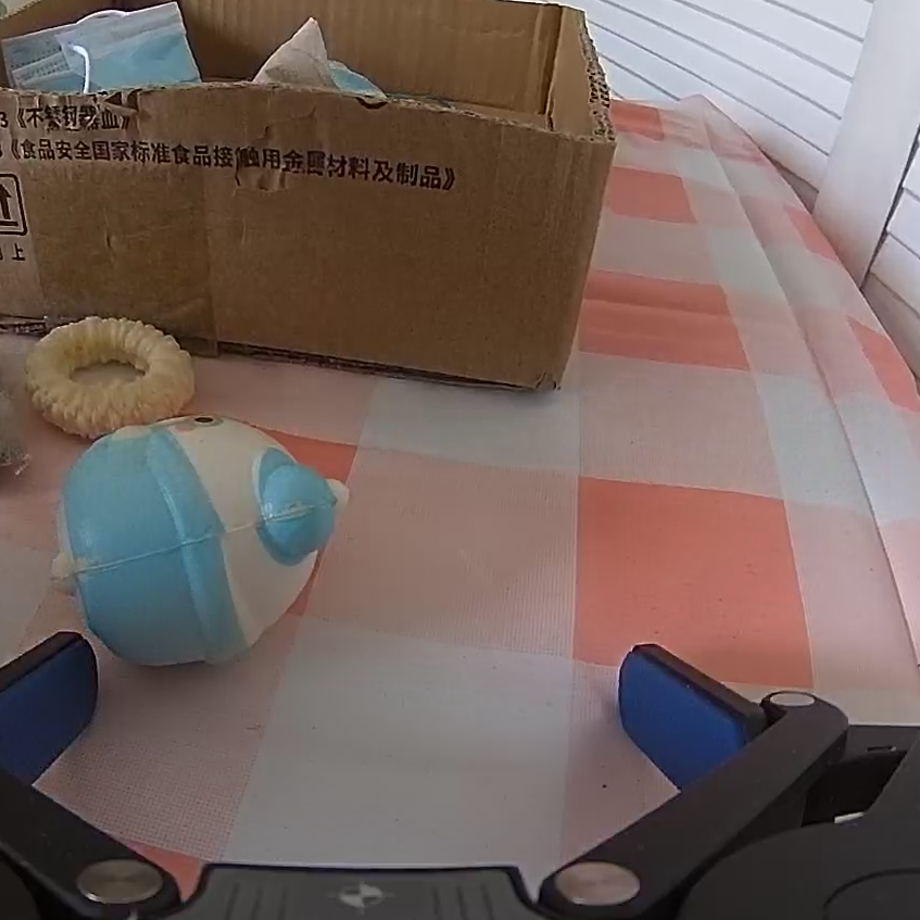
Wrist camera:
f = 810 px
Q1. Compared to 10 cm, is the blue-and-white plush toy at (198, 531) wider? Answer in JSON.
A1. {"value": false}

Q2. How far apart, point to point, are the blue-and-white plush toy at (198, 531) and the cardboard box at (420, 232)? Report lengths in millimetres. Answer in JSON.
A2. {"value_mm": 98}

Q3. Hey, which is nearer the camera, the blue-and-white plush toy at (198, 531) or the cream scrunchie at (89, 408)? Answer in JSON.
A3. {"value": "blue-and-white plush toy"}

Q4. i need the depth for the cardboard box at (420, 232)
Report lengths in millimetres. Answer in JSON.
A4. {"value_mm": 189}

